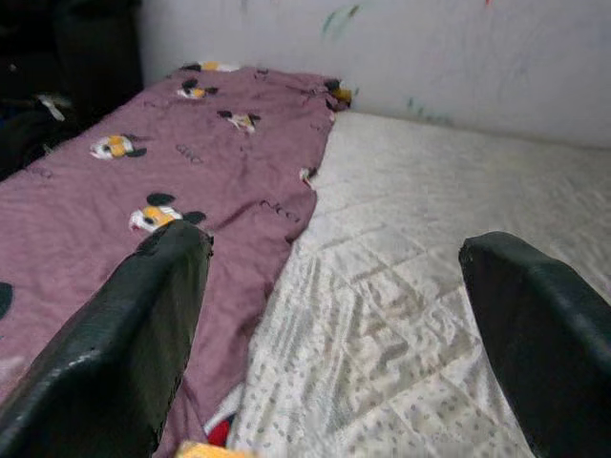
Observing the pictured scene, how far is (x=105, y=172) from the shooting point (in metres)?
0.821

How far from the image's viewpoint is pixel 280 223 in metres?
0.724

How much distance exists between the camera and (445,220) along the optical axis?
0.817m

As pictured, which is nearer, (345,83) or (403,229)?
(403,229)

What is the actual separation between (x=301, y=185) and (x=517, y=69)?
0.826 m

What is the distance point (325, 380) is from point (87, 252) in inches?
16.47

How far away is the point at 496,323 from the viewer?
86mm

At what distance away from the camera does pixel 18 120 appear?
105.8 cm

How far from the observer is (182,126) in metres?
1.008

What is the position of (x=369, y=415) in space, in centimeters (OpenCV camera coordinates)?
(7.6, 22.5, 46.0)

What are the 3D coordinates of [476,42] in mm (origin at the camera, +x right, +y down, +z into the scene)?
(509, -546, 1149)

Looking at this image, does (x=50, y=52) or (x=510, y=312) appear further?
(x=50, y=52)

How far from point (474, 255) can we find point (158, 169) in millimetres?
839

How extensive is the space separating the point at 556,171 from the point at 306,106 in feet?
2.411

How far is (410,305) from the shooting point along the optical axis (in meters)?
0.612

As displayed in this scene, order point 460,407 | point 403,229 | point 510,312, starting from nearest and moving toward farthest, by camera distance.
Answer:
point 510,312 → point 460,407 → point 403,229

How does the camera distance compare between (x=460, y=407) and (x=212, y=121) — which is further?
(x=212, y=121)

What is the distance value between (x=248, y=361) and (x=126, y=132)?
2.358 ft

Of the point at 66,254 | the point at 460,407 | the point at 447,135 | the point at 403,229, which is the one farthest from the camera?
the point at 447,135

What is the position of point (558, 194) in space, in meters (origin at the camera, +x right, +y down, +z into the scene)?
(0.633, -0.080, 0.967)

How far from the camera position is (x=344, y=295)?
61.6cm

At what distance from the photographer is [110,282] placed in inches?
2.64

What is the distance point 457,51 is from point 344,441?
3.759ft
